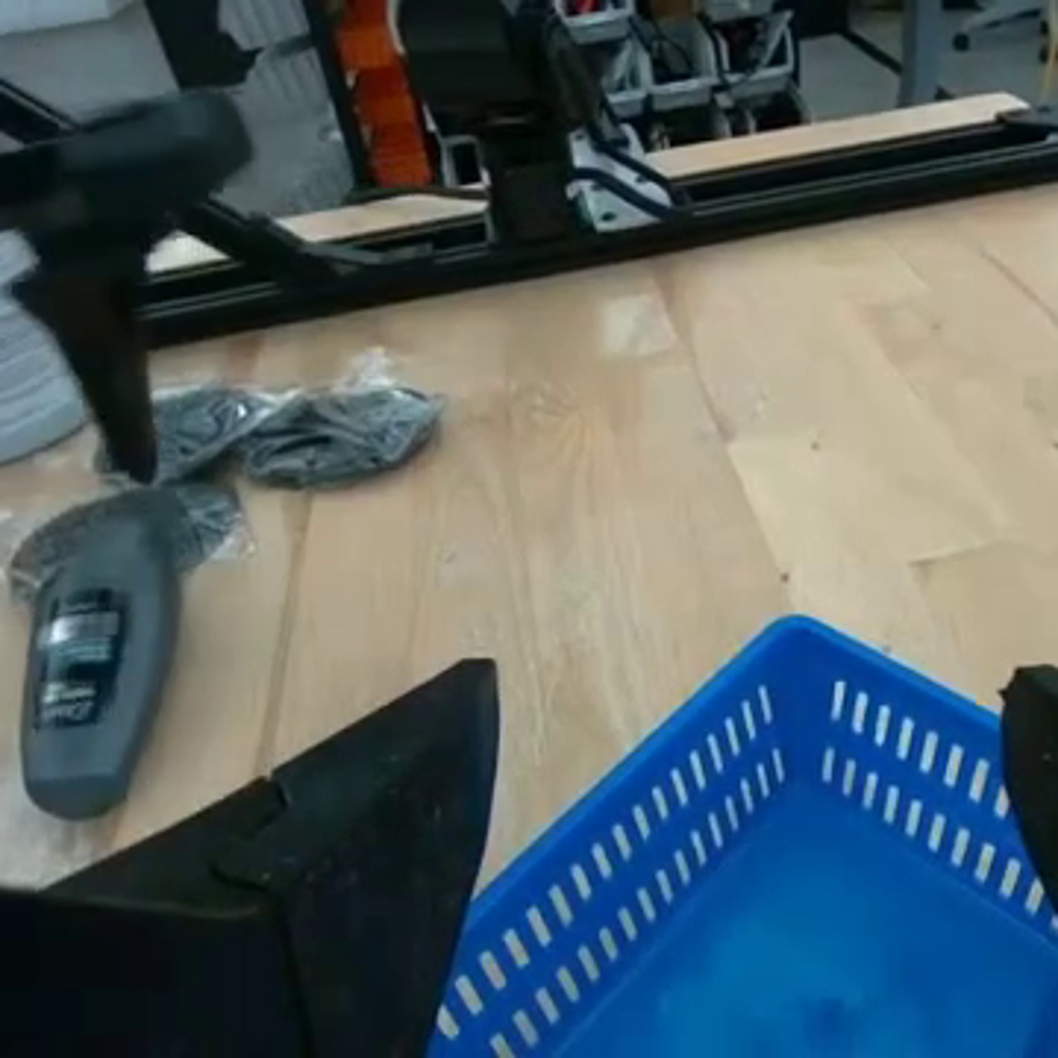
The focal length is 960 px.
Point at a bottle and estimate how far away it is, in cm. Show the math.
Pixel: (92, 677)
Endpoints: (27, 656), (164, 678)
Span in pixels = √((164 − 27)² + (678 − 656)²) = 139 px
True span ≈ 4.7 cm
Distance from the camera = focal length × true span ÷ span in pixels = 960 × 4.7 ÷ 139 = 32.5 cm
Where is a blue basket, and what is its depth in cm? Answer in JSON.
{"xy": [794, 880], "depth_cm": 26.3}
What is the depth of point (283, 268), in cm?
56.9
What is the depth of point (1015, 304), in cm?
49.8
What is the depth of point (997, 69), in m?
3.075
